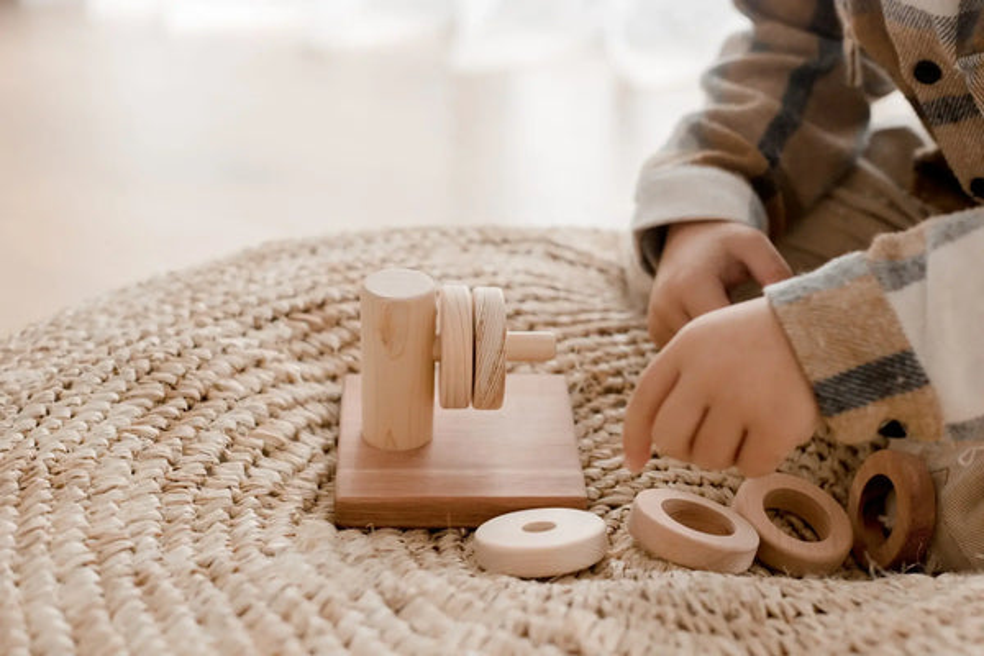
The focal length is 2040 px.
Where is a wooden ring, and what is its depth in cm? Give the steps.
Location: (692, 532)
Edges: (632, 510), (755, 551)
Size in the image = √((755 − 632)² + (551 − 510)²) = 130 px
Actual size ≈ 6.0 cm
Depth = focal length × actual size ÷ size in the image = 2040 × 6.0 ÷ 130 = 94.2 cm
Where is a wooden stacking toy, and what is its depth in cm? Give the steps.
Location: (450, 420)
Edges: (391, 269), (492, 515)
Size in the image = √((492 − 391)² + (515 − 269)²) = 266 px
Actual size ≈ 12.9 cm
Depth = focal length × actual size ÷ size in the image = 2040 × 12.9 ÷ 266 = 98.9 cm
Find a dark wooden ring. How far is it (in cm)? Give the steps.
Location: (906, 509)
Edges: (889, 568), (896, 451)
Size in the image = √((896 − 889)² + (568 − 451)²) = 117 px
Actual size ≈ 5.6 cm
Depth = focal length × actual size ÷ size in the image = 2040 × 5.6 ÷ 117 = 97.6 cm
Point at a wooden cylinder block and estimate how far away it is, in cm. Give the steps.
Location: (397, 358)
Edges: (397, 450), (399, 269)
Size in the image = √((399 − 397)² + (450 − 269)²) = 181 px
Actual size ≈ 8.7 cm
Depth = focal length × actual size ÷ size in the image = 2040 × 8.7 ÷ 181 = 98.1 cm
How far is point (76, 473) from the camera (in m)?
0.950
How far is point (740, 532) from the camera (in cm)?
95.4
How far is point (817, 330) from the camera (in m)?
0.927
